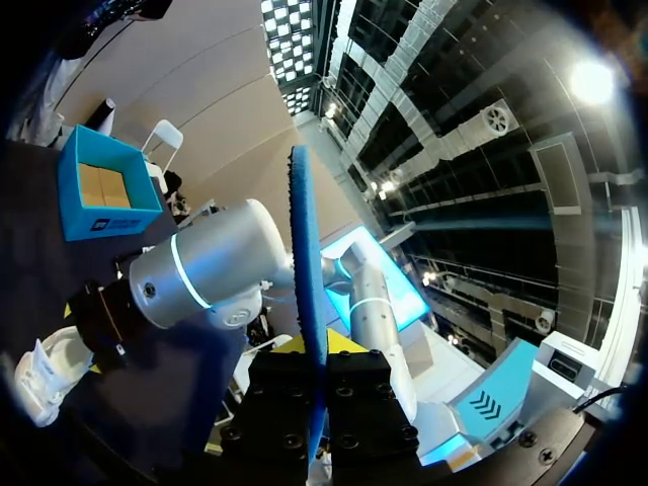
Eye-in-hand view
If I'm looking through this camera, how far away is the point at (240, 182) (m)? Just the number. 2.40
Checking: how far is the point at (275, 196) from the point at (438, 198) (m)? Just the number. 5.72
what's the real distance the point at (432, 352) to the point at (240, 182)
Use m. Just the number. 3.60
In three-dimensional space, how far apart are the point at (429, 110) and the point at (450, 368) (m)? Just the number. 5.53
